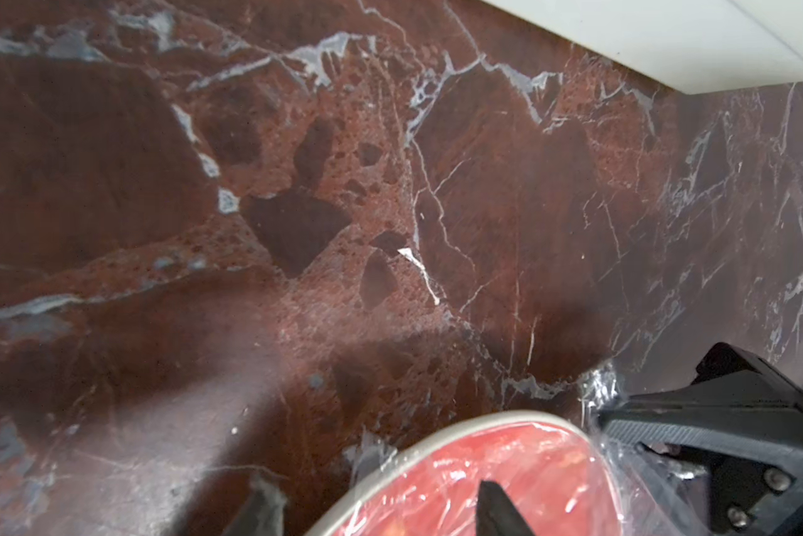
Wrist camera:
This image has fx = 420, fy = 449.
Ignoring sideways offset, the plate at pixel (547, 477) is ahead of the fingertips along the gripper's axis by 5 cm.
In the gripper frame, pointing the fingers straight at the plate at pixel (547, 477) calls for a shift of 7 cm right and 6 cm down.
